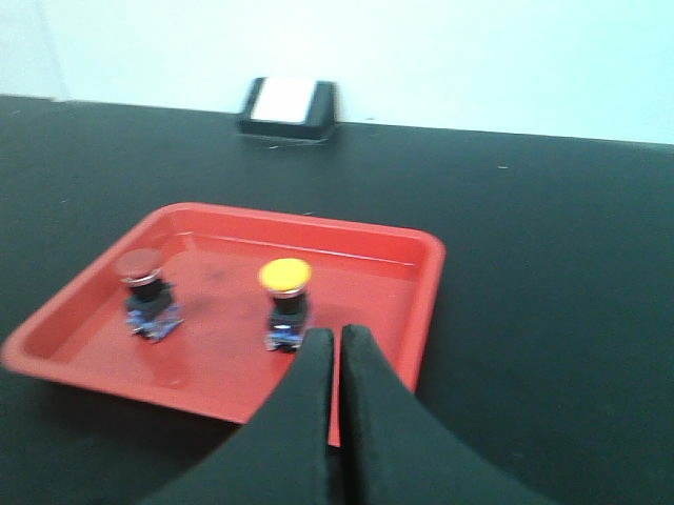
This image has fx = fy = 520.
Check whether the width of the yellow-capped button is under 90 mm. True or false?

True.

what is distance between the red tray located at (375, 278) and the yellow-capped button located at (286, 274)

Around 138 mm.

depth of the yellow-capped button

Around 416 mm.

